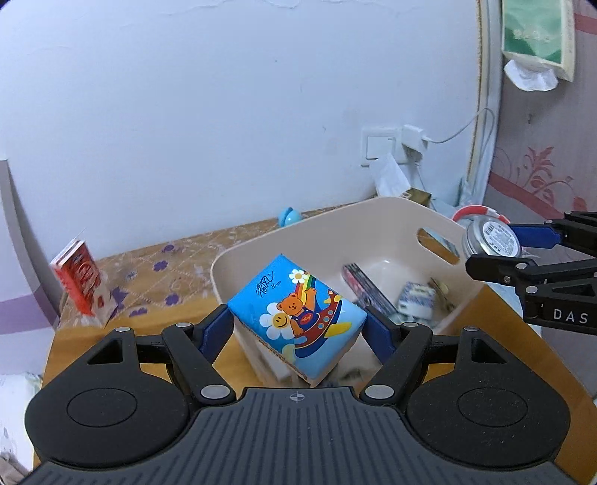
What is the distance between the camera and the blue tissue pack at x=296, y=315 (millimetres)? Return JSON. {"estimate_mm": 132}
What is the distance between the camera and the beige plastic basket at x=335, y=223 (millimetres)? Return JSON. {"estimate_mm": 365}
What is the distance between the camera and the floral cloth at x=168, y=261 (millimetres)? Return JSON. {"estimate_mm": 477}
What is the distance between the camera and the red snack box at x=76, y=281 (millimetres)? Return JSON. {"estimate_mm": 291}
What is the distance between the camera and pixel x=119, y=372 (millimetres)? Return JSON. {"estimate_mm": 60}
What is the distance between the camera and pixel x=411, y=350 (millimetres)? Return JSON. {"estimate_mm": 79}
